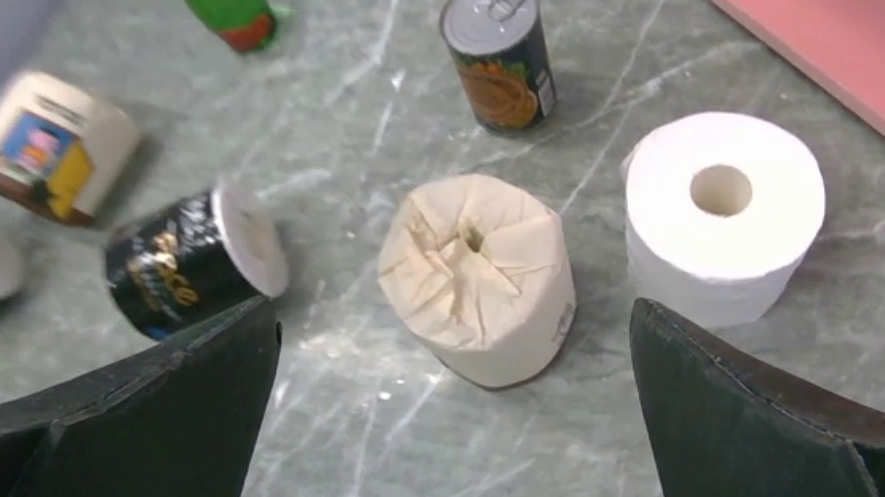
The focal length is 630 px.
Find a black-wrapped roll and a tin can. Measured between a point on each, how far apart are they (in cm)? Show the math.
Black-wrapped roll: pixel (194, 259), depth ≈ 45.1 cm
Tin can: pixel (491, 24), depth ≈ 45.5 cm
Gap in the image plane ≈ 27.3 cm
Depth gap = 45.5 - 45.1 = 0.4 cm
Straight-line distance = sqrt(gap in the image plane^2 + depth gap^2) = sqrt(27.3^2 + 0.4^2) = 27.3 cm
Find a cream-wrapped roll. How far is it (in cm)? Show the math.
Pixel: (473, 259)
Opposite edges: (431, 350), (532, 198)
Span in pixels = sqrt((532 - 431)^2 + (350 - 198)^2) = 182 px
Real span ≈ 10.9 cm
Depth = focal length * real span / span in pixels = 630 * 10.9 / 182 = 37.7 cm
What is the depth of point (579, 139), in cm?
52.1
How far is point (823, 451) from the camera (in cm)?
6.6
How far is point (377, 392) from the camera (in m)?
0.472
